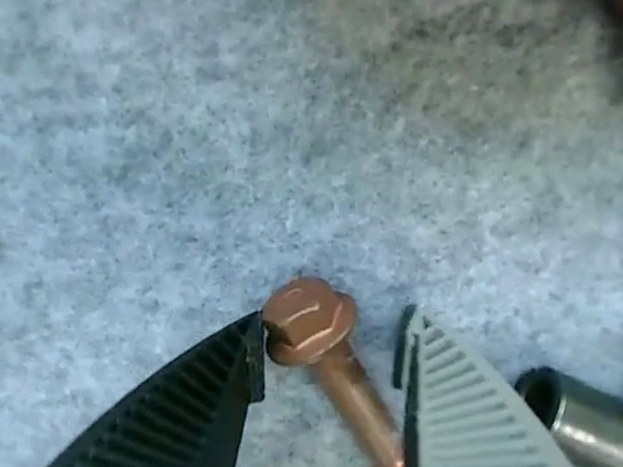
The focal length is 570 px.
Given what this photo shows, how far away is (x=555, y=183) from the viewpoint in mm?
105

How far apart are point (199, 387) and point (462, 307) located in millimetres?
54

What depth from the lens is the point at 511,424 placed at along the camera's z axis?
9.0 centimetres

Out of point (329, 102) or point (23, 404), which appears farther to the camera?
point (23, 404)

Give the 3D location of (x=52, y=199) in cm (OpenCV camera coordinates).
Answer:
(-4.8, -0.6, 10.4)

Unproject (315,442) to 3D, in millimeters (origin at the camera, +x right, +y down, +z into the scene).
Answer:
(1, 47, 129)

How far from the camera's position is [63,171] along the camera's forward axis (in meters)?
0.102

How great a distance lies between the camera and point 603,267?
11.3 centimetres

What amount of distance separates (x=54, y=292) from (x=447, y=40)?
0.284ft

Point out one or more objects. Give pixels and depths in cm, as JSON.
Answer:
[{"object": "copper bolt", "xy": [311, 317], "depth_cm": 10.8}]

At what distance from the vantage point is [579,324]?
11.7 cm

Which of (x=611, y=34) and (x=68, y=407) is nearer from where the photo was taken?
(x=611, y=34)

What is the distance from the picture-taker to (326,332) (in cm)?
10.8

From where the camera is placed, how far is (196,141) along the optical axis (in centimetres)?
10.0

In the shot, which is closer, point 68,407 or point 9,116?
point 9,116

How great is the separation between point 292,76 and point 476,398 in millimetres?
62

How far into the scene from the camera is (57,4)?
3.60 inches

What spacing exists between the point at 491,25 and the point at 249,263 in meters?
0.059
